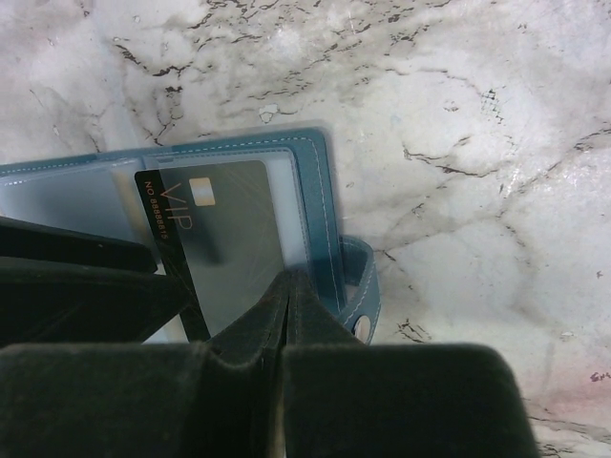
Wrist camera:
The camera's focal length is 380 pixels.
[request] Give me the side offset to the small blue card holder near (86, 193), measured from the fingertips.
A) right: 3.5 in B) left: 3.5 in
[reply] B
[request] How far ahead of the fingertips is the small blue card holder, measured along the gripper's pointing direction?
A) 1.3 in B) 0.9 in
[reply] A
